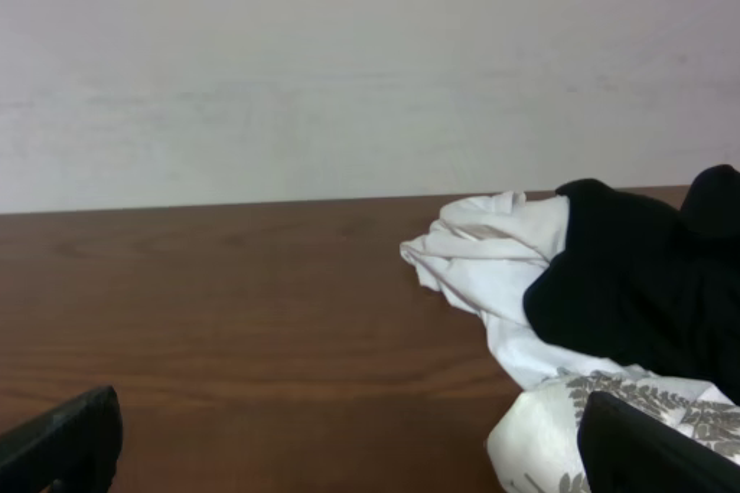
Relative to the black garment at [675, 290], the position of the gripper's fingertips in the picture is lower.
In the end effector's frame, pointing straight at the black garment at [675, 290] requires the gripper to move down.
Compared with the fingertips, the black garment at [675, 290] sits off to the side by 8.8 in to the right.
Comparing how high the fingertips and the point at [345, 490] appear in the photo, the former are higher.
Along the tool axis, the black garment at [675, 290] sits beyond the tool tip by 8.3 in.
